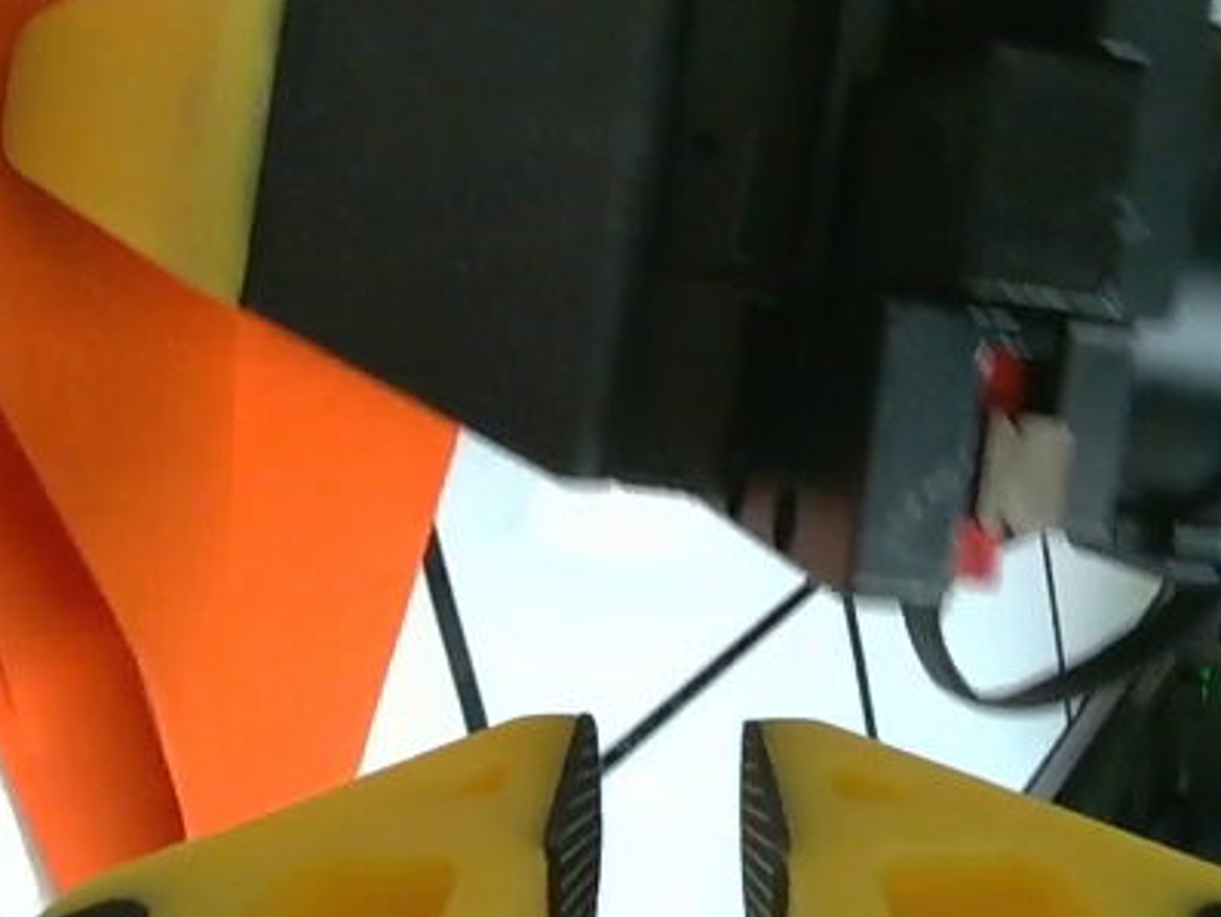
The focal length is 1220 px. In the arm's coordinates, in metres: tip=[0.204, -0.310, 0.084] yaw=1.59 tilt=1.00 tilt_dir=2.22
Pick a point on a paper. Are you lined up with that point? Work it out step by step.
Paper: at (142, 568)
Where the gripper would land if it went straight down: (165, 646)
Error right in the image: about -0.004 m
Error up in the image: about 0.009 m
Image right, in the arm's axes = (cos(yaw), sin(yaw)) = (cos(1.59), sin(1.59)) = (-0.019, 1.000)
Image up, in the arm's axes = (-sin(yaw), cos(yaw)) = (-1.000, -0.019)
Move = error right * image right + error up * image up = -0.004 * (-0.019, 1.000) + 0.009 * (-1.000, -0.019) = (-0.009, -0.004) m
Target = tip + move = (0.204, -0.310) + (-0.009, -0.004) = (0.195, -0.314) m
Distance to move = sqrt((-0.009)^2 + (-0.004)^2) = 0.010 m
Lined up (within 0.02 m)? 0.010 < 0.02, so yes
